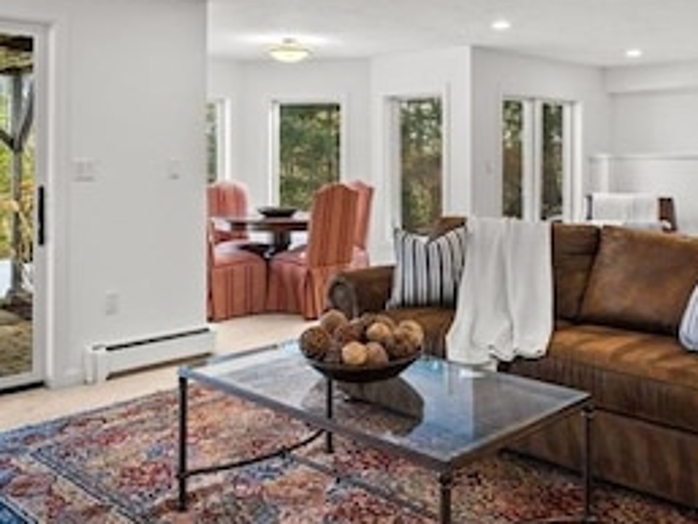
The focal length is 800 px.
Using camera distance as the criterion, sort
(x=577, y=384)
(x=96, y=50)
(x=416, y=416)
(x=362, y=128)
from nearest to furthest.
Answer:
1. (x=416, y=416)
2. (x=577, y=384)
3. (x=96, y=50)
4. (x=362, y=128)

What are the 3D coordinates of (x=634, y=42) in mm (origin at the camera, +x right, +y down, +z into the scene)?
(2423, -1868, 6426)

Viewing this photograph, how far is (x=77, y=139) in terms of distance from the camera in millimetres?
4482

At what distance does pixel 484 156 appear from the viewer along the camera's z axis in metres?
7.23

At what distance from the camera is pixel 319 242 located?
20.2 ft

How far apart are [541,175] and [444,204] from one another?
128cm

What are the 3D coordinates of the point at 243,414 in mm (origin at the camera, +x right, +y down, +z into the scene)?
(-490, 694, 3931)

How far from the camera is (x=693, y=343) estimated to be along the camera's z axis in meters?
3.05

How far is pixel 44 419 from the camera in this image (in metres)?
3.98

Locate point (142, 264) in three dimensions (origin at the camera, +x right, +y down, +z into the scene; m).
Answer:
(-1.22, -0.01, 4.86)

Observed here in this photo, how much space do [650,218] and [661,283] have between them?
456 centimetres

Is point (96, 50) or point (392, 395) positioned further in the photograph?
point (96, 50)

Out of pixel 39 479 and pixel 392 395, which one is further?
pixel 39 479

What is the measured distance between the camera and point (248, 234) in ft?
23.5

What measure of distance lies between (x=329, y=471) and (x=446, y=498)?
114cm

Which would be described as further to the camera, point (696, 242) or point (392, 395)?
point (696, 242)

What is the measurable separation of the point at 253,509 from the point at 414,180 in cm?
530

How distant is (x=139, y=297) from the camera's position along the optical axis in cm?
487

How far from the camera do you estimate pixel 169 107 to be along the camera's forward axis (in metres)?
4.84

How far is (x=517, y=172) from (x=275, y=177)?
2.57 m

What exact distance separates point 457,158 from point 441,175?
0.37m

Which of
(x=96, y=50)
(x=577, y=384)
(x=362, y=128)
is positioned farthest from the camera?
(x=362, y=128)

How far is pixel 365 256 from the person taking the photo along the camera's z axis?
669 cm
